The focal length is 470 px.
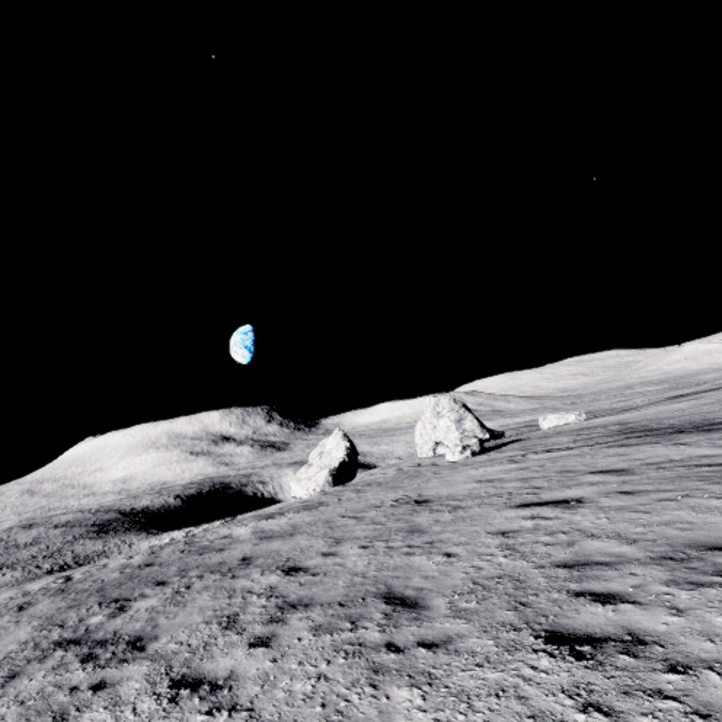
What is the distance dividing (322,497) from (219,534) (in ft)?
20.3

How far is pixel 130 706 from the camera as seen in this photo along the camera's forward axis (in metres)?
4.59

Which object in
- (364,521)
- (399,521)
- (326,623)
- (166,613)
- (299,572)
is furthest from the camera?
(364,521)

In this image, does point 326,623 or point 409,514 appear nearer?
point 326,623

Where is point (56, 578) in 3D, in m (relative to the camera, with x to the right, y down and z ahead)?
(-11.54, 8.32, 15.94)

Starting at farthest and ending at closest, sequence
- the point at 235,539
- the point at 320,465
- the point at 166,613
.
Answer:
the point at 320,465, the point at 235,539, the point at 166,613

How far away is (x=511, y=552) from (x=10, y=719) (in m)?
7.07

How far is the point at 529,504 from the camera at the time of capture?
1041 cm

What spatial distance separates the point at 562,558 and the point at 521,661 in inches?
111

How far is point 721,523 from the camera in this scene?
6779 millimetres

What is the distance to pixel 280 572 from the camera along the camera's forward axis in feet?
29.1

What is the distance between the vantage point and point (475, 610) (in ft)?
17.8

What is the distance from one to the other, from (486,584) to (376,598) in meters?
1.53

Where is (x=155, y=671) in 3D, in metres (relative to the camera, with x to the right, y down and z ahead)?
(-2.60, 3.95, 5.32)

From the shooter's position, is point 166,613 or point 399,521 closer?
point 166,613

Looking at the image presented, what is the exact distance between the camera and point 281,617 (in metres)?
6.32

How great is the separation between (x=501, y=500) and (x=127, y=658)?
8778mm

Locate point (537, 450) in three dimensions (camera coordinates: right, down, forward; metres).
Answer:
(7.68, 4.15, 21.07)

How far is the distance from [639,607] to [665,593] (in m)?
0.46

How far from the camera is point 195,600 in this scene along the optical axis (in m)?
8.08

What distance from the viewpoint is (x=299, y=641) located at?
5.40m

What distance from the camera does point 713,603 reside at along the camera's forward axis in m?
4.66

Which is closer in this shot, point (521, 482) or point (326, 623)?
point (326, 623)
